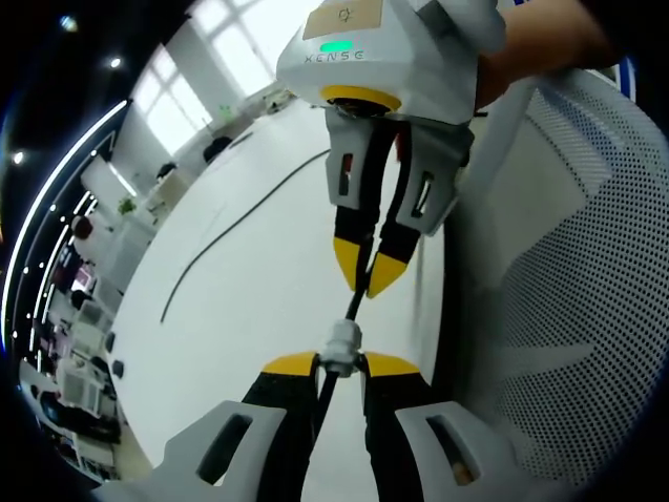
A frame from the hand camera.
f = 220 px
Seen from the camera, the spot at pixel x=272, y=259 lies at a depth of 361 mm.
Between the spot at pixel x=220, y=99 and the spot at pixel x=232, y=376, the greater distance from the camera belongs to the spot at pixel x=220, y=99.
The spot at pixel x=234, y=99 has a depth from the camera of 2067 mm.
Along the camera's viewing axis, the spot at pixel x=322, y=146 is 559 mm out.
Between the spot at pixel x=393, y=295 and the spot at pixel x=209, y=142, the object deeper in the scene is the spot at pixel x=209, y=142.
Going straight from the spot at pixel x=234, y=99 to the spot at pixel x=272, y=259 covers 2780 mm.
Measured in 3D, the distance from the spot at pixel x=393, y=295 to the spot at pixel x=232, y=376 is 248 mm.
